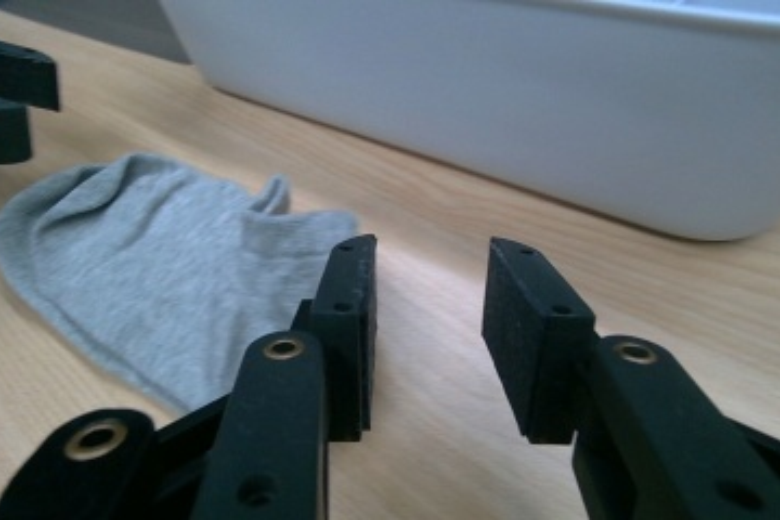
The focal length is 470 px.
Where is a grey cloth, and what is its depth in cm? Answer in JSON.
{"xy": [163, 265], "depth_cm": 17.6}
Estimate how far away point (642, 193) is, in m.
0.16
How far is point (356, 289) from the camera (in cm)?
7.8
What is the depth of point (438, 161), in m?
0.21
